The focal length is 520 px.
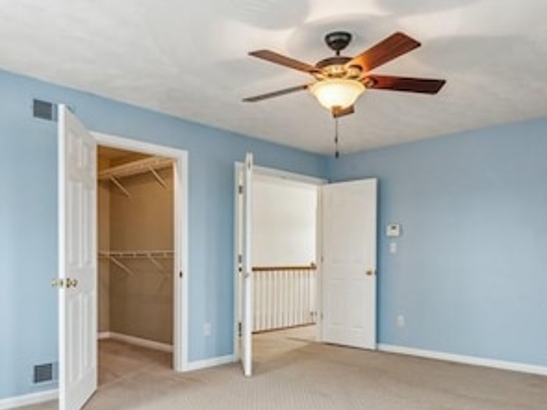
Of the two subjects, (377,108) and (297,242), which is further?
(297,242)

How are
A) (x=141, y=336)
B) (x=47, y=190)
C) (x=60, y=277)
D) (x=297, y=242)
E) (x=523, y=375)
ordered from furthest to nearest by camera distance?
(x=297, y=242), (x=141, y=336), (x=523, y=375), (x=47, y=190), (x=60, y=277)

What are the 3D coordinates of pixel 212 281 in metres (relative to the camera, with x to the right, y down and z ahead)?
(-0.61, 0.77, 5.10)

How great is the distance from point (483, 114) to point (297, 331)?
3970mm

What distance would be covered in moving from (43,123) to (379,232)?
151 inches

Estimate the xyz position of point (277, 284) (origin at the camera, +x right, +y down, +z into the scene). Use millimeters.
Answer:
(48, 1216, 7723)

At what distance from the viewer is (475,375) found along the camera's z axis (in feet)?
15.4

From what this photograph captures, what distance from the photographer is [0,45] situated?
10.8 ft

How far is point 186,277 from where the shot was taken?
4.86 metres

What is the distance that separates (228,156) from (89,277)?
6.68 feet

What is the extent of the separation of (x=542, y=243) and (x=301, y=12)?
11.3 ft

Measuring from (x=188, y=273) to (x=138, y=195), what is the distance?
2081 millimetres

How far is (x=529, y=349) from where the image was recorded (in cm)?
492

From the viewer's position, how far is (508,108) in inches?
188

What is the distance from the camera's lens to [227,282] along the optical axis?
525 cm

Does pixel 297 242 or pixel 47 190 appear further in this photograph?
pixel 297 242

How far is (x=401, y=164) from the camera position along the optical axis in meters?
6.07

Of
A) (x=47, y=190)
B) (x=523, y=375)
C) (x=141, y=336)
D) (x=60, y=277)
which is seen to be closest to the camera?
(x=60, y=277)

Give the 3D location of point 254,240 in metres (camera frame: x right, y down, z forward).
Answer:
(-0.28, 0.55, 7.70)

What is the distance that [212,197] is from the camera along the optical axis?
520cm

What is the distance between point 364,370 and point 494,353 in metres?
1.35

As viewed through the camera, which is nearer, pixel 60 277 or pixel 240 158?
pixel 60 277

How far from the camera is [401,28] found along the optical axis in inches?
122
